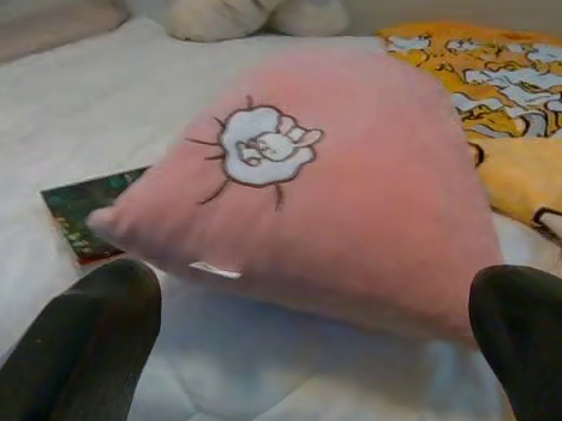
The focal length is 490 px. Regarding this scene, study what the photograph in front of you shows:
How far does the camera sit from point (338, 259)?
295 mm

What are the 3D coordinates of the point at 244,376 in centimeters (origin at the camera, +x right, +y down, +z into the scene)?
(-2.7, 12.0, 34.8)

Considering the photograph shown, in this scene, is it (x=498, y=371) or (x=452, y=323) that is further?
(x=452, y=323)

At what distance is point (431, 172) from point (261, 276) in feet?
0.449

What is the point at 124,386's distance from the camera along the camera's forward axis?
0.080m

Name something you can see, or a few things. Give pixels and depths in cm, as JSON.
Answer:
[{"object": "pink pillow", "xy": [329, 193], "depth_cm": 30.8}]

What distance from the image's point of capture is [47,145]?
0.630 m

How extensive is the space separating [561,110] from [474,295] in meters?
0.786

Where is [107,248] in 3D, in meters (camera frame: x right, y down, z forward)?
(-0.149, 0.033, 0.417)

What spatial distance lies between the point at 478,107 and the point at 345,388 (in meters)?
0.575

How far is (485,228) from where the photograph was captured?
328 millimetres

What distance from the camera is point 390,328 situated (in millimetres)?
314

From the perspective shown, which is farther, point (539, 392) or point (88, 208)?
point (88, 208)

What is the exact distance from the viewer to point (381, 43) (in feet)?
4.040

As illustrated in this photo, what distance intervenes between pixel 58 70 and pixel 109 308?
3.298 ft

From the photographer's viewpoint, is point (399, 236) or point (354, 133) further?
point (354, 133)

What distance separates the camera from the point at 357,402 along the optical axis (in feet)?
1.097

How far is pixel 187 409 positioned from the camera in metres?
0.346
